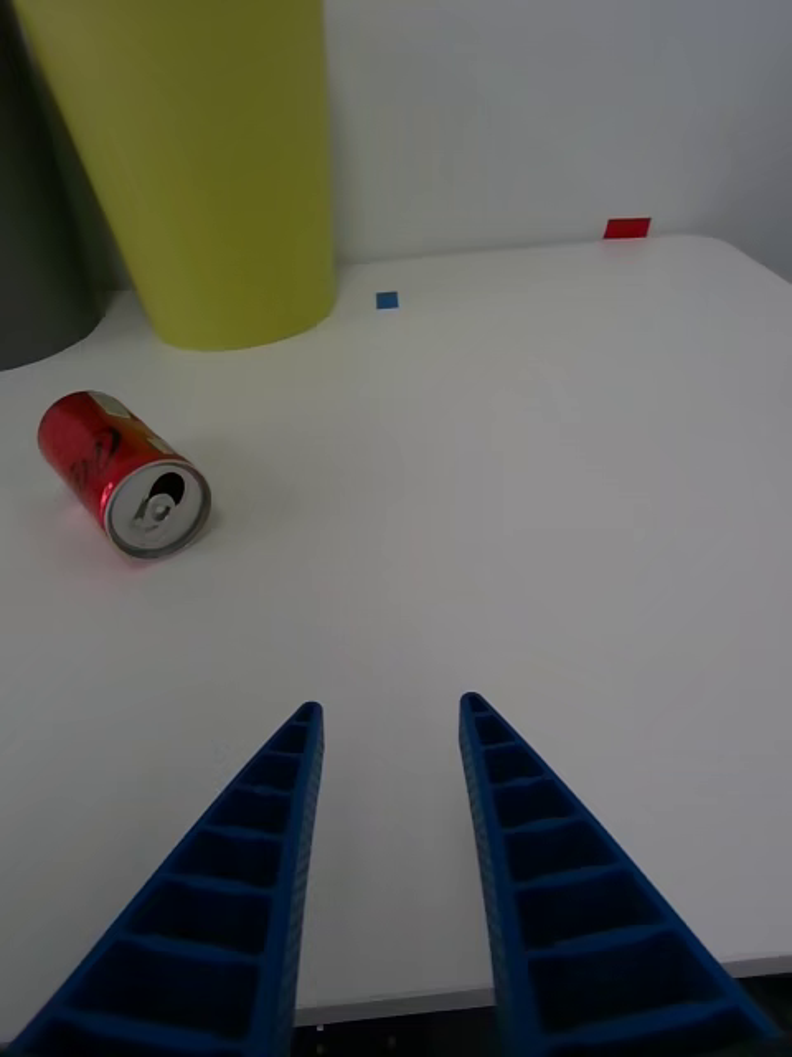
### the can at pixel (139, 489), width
1.8 inches

